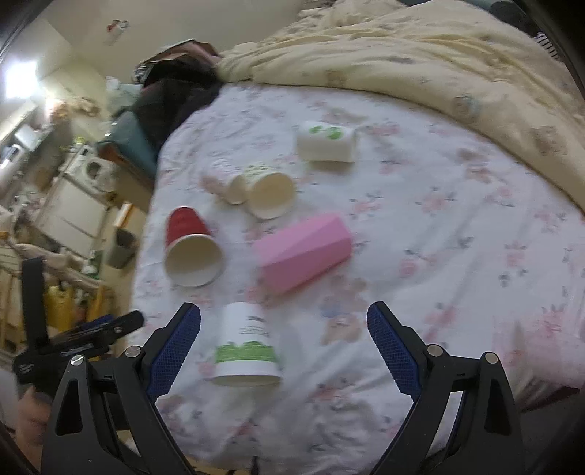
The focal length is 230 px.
which direction does the pink faceted cup @ (303, 251) need to be dragged to reach the red ribbed cup @ (190, 249), right or left? Left
Is the pink faceted cup @ (303, 251) wider than 10 cm across? No
